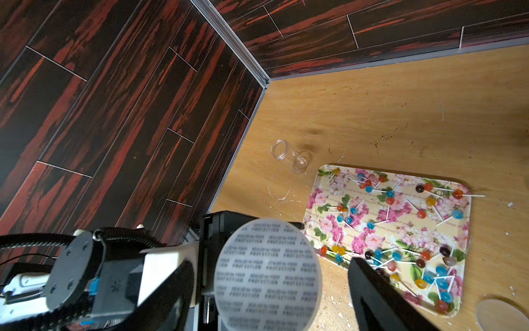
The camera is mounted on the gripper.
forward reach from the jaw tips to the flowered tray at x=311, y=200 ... 34.5 centimeters.
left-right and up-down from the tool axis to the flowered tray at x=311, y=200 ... Right: 11.4 centimeters, down: 21.8 centimeters.
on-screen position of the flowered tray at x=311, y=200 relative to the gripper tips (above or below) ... Above.
